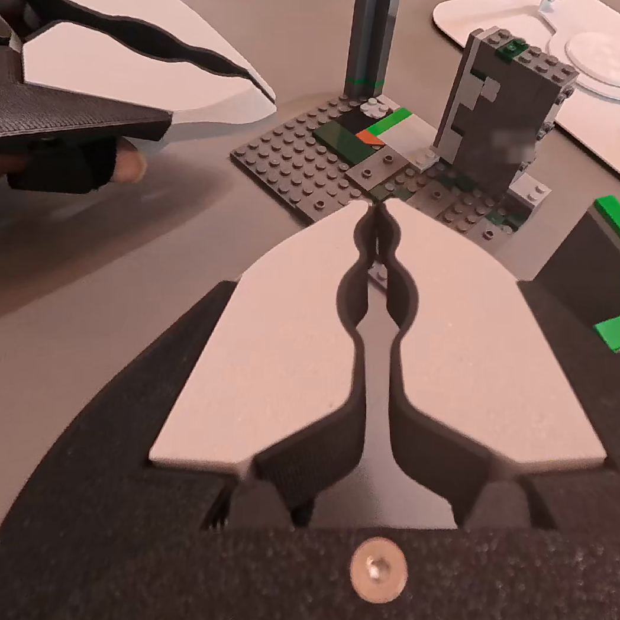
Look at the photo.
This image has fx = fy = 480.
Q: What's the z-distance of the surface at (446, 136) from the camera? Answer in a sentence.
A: In this image, the depth of the surface at (446, 136) is roughly 22.4 cm.
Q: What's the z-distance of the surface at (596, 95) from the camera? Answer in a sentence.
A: In this image, the depth of the surface at (596, 95) is roughly 27.2 cm.
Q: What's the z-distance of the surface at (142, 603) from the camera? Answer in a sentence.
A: In this image, the depth of the surface at (142, 603) is roughly 5.5 cm.
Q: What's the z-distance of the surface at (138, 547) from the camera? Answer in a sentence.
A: In this image, the depth of the surface at (138, 547) is roughly 6.3 cm.
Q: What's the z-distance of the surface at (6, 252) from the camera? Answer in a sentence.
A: In this image, the depth of the surface at (6, 252) is roughly 20.8 cm.
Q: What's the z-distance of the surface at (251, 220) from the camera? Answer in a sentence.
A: In this image, the depth of the surface at (251, 220) is roughly 22.0 cm.
